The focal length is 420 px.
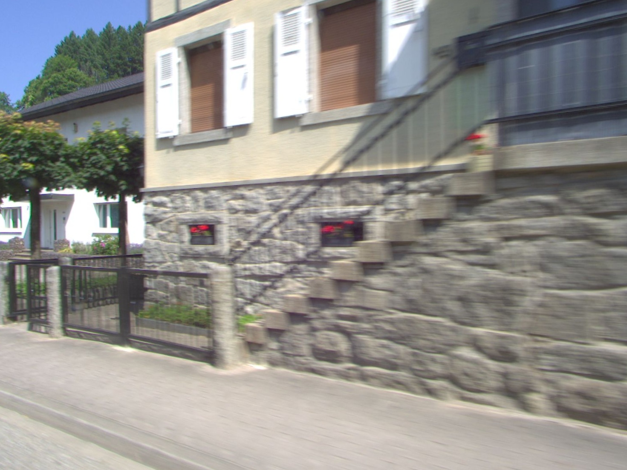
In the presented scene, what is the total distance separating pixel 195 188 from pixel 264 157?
1.33m

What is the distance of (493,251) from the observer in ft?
11.1

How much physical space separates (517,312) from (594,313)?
0.49m

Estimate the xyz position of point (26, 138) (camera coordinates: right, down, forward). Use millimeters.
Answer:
(-5246, -1698, 7382)

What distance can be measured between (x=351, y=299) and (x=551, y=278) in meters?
1.62

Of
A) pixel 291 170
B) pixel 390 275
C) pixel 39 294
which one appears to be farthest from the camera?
pixel 39 294

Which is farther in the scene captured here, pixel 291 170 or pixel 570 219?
pixel 291 170

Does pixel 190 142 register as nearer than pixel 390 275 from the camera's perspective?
No

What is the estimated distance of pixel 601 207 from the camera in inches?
121

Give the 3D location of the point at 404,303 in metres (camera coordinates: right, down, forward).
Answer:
(0.79, 0.58, 3.72)

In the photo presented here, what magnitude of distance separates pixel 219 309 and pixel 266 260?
1.55m

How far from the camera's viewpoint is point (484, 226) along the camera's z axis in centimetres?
345

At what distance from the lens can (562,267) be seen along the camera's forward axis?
10.5 ft

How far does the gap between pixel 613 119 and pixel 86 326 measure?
729 centimetres

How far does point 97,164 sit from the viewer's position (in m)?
8.77

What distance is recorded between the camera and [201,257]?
6.43 meters

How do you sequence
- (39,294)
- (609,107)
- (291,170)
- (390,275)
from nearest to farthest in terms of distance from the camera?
(609,107) → (390,275) → (291,170) → (39,294)

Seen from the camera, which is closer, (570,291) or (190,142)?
(570,291)

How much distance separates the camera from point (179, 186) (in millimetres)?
6681

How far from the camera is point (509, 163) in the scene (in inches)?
129

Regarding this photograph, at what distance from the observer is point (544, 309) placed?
3232mm

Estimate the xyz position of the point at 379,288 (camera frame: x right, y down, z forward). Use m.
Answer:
(0.60, 0.47, 3.84)

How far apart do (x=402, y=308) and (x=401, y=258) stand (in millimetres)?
424
